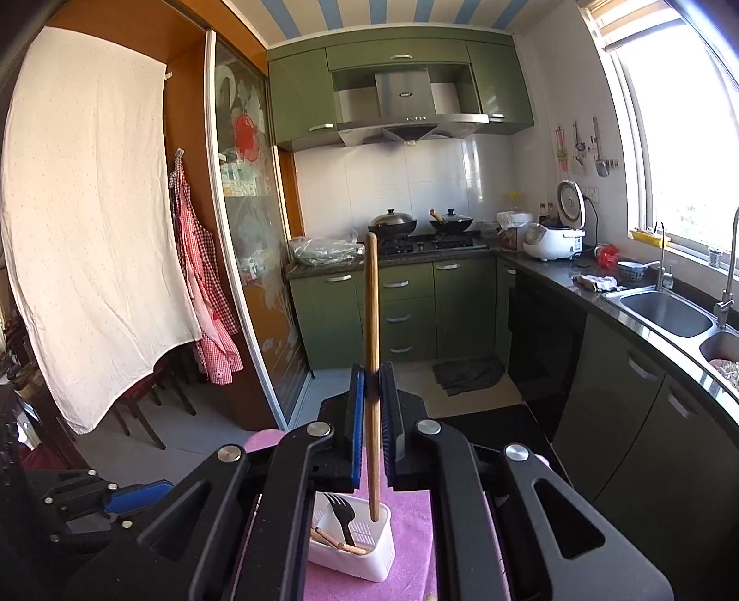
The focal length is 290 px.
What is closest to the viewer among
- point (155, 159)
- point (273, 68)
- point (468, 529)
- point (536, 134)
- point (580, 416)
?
point (468, 529)

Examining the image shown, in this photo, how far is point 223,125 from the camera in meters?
1.008

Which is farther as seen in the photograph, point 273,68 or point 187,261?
point 273,68

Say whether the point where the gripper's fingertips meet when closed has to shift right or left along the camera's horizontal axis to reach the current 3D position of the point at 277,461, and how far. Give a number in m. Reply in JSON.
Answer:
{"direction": "left", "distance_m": 0.025}

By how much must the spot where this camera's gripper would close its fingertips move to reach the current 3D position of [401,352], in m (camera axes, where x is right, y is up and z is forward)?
(0.224, -0.275, 1.736)

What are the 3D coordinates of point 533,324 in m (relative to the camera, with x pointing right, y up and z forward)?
(0.778, -0.092, 1.173)

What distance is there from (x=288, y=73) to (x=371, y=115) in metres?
0.700

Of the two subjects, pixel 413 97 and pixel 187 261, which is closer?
pixel 187 261

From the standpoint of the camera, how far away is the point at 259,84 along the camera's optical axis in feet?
4.303

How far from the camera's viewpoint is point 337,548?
0.191 metres

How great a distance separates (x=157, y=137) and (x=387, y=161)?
156.5 centimetres

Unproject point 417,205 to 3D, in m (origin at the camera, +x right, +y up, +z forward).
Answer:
(0.378, 0.741, 2.022)

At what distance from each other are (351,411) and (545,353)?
1274 mm

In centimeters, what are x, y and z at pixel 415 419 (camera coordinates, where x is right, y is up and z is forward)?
(1.6, -3.7, 8.6)

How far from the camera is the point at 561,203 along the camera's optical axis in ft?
4.031

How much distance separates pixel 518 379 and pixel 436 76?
211.2 centimetres

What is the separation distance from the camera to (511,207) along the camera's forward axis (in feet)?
6.390

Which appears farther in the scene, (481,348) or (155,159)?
(481,348)

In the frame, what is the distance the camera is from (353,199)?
79.77 inches

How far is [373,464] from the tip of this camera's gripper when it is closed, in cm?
3.9

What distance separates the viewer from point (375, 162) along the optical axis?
6.317 feet

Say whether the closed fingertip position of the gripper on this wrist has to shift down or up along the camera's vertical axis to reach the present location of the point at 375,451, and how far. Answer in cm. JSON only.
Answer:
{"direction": "down", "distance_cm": 2.9}

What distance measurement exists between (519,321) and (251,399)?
1.442 m

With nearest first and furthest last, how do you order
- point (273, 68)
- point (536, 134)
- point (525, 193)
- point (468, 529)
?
point (468, 529) → point (273, 68) → point (536, 134) → point (525, 193)

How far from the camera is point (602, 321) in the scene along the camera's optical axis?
0.665 meters

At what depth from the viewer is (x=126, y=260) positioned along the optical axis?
806 millimetres

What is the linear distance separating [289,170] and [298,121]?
17.04 inches
